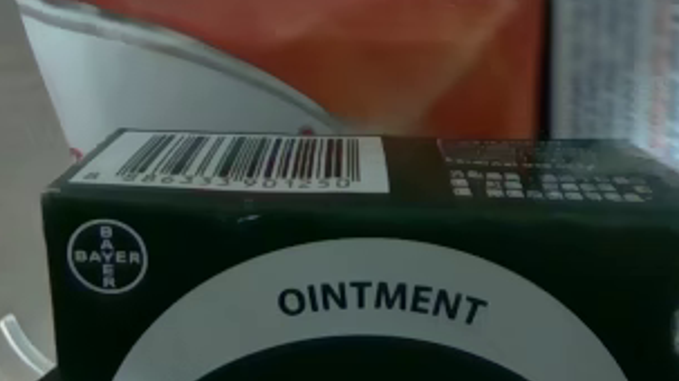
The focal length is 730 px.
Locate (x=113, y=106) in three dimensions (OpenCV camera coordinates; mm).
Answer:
(-29, -11, 95)

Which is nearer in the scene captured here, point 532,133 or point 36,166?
point 532,133

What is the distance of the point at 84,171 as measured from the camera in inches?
2.68

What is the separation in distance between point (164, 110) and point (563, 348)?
0.187ft

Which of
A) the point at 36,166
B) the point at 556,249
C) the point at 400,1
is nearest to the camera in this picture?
the point at 556,249

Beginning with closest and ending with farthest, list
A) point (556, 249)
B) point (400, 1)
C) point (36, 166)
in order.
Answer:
point (556, 249) < point (400, 1) < point (36, 166)

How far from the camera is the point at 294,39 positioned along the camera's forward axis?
90 millimetres

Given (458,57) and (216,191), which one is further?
(458,57)

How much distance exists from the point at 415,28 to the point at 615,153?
0.094 feet

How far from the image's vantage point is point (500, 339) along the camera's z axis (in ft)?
0.213

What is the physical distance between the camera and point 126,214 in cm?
6.3

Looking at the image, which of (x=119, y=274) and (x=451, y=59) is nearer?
(x=119, y=274)

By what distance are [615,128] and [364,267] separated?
0.053 m

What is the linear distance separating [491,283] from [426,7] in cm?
3.9

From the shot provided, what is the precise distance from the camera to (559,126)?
3.93 inches

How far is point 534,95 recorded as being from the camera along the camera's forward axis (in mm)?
95

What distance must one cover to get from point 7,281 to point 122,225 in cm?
11.0

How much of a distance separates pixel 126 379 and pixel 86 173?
1.9cm

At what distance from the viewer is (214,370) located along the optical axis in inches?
2.63

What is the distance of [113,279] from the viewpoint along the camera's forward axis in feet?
0.213

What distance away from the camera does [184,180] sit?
0.067m

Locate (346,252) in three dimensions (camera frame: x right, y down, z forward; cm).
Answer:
(0.1, 0.5, 6.3)

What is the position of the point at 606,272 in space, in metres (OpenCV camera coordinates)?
(0.023, 0.007, 0.063)
